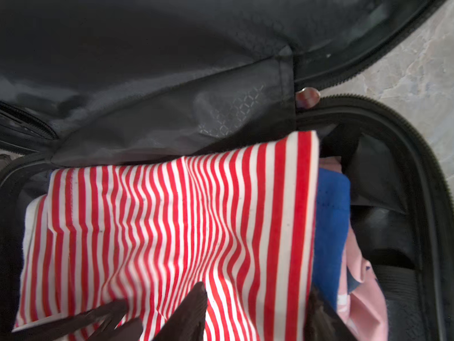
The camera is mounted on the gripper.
The axial distance from the jaws to the striped cloth at (136, 231) is 0.07 m.
To reach the striped cloth at (136, 231), the hand has to go left.
